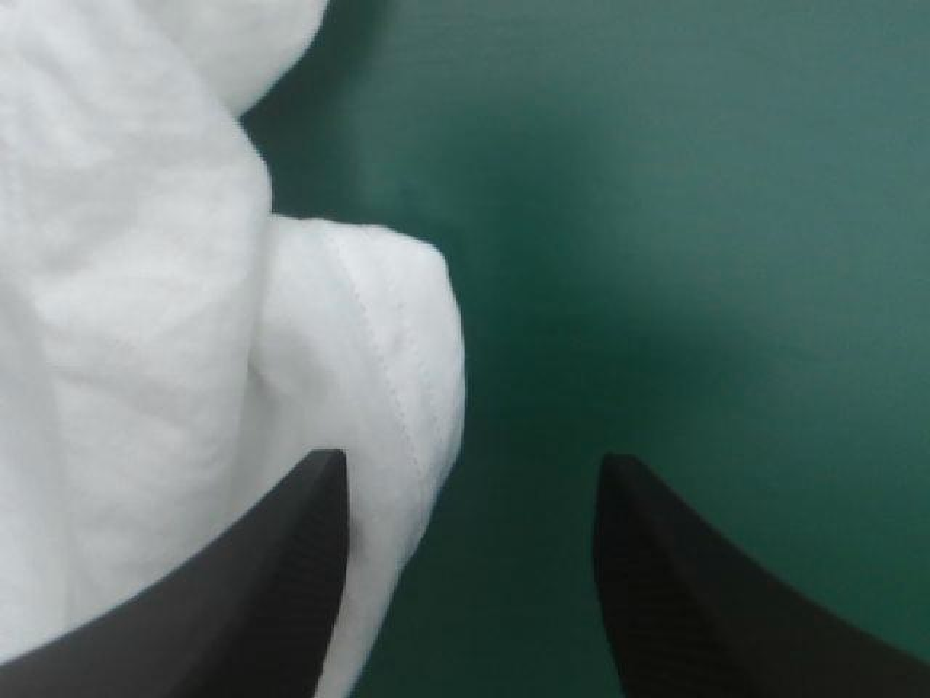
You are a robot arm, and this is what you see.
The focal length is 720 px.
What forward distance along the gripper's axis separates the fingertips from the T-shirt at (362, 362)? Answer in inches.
The approach-axis offset between the TCP and the T-shirt at (362, 362) is 0.3 inches.
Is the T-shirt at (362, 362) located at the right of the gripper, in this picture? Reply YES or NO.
NO
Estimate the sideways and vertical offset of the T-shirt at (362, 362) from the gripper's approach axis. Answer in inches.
The sideways and vertical offset from the gripper's axis to the T-shirt at (362, 362) is 0.7 inches to the left and 0.9 inches up.
